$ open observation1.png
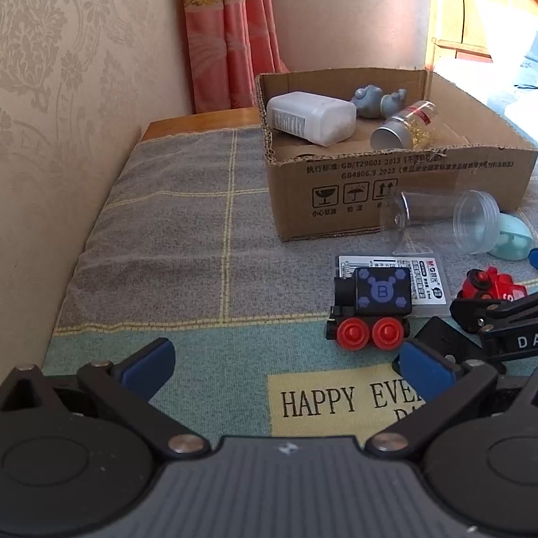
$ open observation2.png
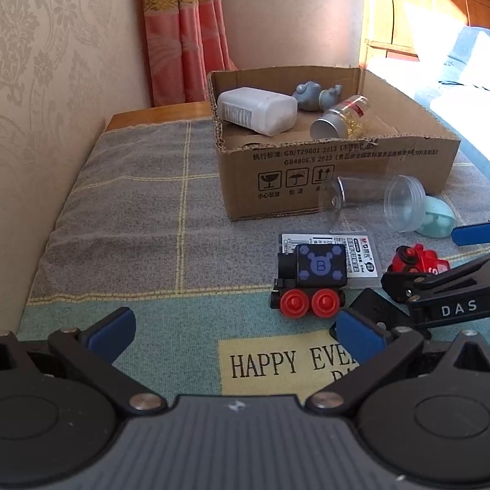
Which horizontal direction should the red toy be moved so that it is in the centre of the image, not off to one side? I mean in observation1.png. left
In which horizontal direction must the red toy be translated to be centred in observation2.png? left
